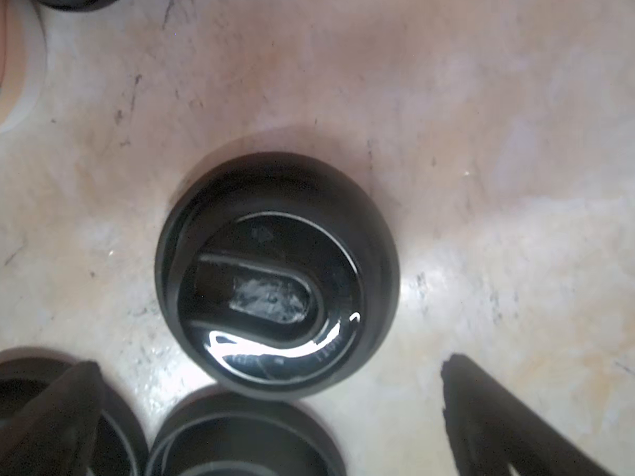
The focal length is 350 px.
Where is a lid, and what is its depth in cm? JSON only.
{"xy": [276, 258], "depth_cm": 11.6}
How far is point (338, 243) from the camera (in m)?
0.112
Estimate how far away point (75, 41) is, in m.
0.124
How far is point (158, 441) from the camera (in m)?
0.149
